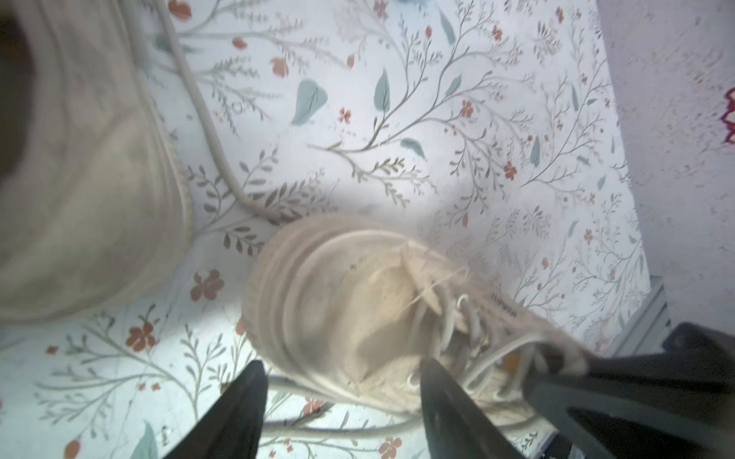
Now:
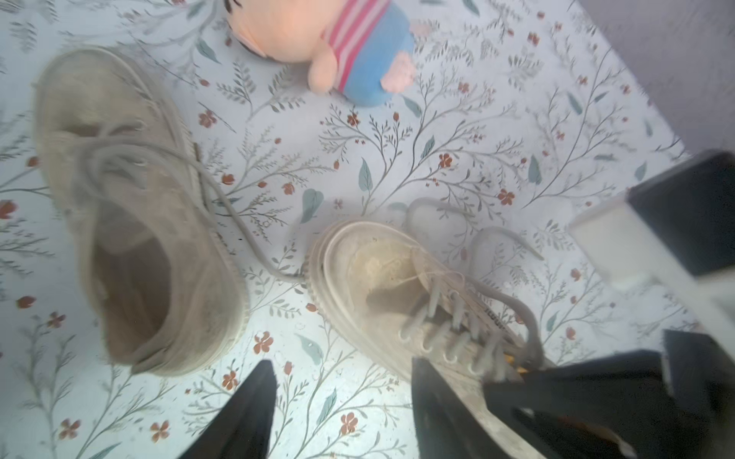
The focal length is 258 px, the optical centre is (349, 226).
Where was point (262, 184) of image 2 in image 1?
[239, 43]
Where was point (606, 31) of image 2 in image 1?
[606, 41]
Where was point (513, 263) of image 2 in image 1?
[503, 241]
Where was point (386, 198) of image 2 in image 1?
[401, 129]
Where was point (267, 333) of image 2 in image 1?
[215, 272]
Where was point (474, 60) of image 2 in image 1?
[511, 8]
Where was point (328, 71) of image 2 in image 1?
out of view
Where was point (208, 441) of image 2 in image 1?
on the gripper
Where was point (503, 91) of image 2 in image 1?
[528, 57]
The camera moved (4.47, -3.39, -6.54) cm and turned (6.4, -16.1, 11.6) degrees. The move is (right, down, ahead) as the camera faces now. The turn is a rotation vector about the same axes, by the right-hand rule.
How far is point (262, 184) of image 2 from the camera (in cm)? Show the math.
Same point in image 1: (239, 43)
Lens distortion: small, but non-square pixels can throw off triangulation
Estimated depth ≈ 23.6 cm
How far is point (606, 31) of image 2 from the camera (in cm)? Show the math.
Same point in image 1: (606, 41)
Lens distortion: small, but non-square pixels can throw off triangulation
Estimated depth ≈ 34.6 cm
